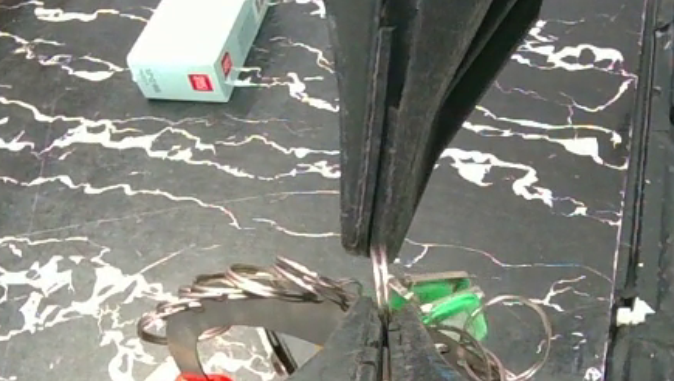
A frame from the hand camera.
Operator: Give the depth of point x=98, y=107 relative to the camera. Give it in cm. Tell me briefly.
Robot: The distance between the lens and point x=98, y=107 is 43.6 centimetres.
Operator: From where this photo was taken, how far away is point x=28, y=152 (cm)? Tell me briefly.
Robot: In camera coordinates, point x=28, y=152 has a depth of 41.7 centimetres.
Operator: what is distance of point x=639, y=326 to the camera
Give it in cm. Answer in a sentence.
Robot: From the viewpoint of this photo, point x=639, y=326 is 28.6 centimetres away.
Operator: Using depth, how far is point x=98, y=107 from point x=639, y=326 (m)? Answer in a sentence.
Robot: The real-world distance between point x=98, y=107 and point x=639, y=326 is approximately 0.340 metres.
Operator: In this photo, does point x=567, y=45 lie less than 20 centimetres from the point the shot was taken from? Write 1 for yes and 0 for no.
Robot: 0
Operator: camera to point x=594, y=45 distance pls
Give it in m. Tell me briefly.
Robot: Point x=594, y=45 lies at roughly 0.411 metres from the camera.
